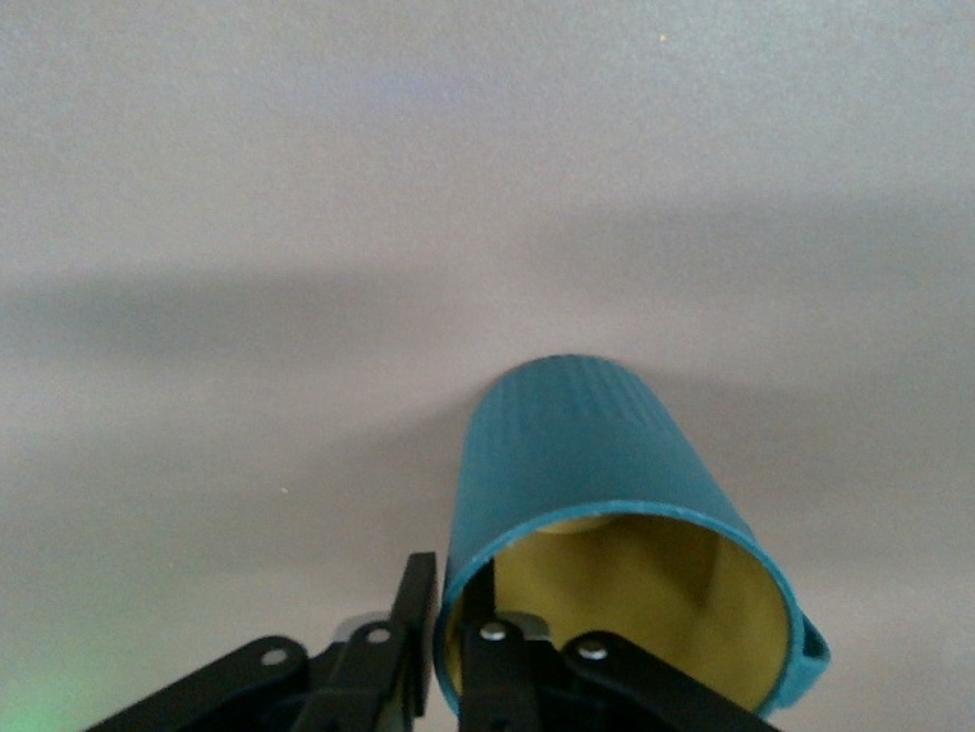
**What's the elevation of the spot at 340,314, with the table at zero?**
roughly 0.0 centimetres

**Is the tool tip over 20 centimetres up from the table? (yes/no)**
no

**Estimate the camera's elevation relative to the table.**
roughly 20.1 centimetres

